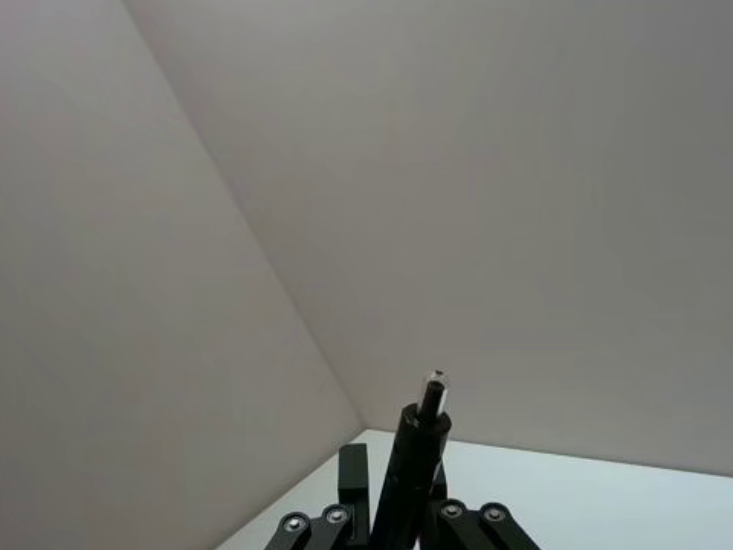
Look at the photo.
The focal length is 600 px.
Looking through the camera, the pen @ (413, 451) is about 14 cm away.
The spot at (454, 391) is at a depth of 65 cm.
Between the spot at (191, 498) and the spot at (732, 465), the nearer to the camera turns out to be the spot at (732, 465).
The Euclidean distance from the spot at (732, 465) to the pen @ (413, 451) measures 39 cm.
In the real scene, the spot at (77, 171) and the spot at (535, 234) are separated by 51 cm, point to point.
Relative to the camera, the spot at (614, 254) sits at a depth of 41 cm.
